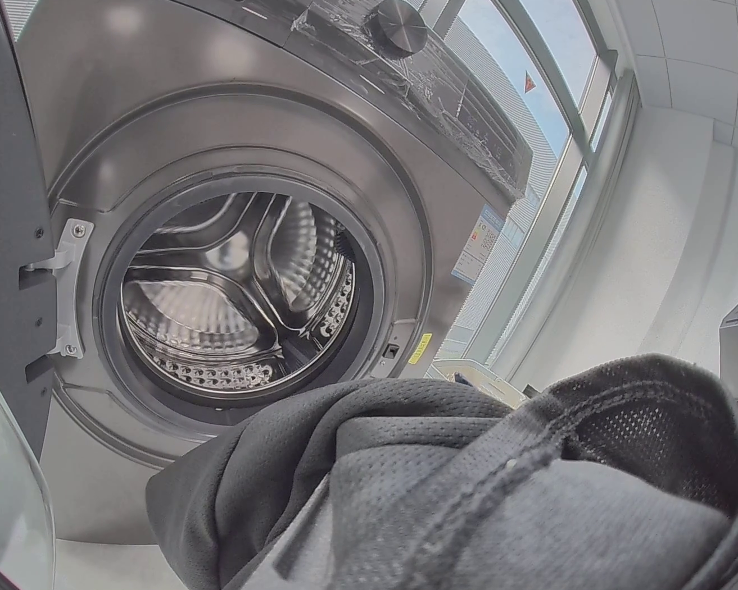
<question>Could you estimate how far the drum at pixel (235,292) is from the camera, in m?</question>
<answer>0.548</answer>
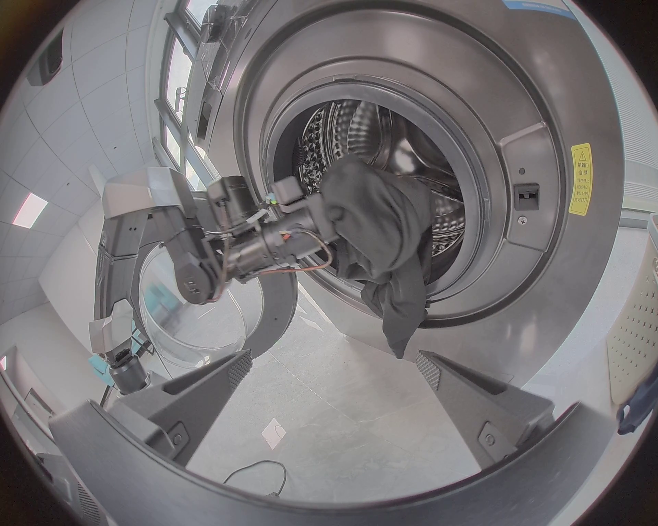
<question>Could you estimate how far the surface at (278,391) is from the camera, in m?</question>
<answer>0.574</answer>
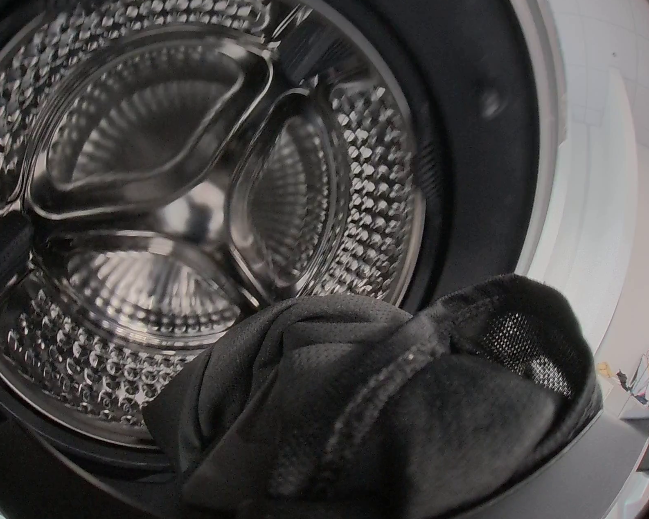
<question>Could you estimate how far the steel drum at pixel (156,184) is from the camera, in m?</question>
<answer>0.203</answer>
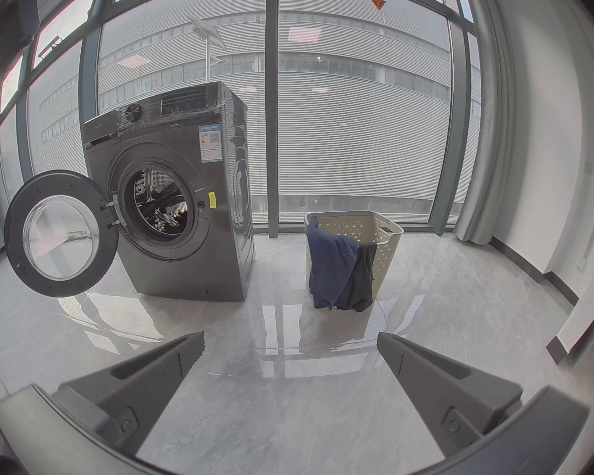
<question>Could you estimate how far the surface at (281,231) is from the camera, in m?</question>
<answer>1.411</answer>
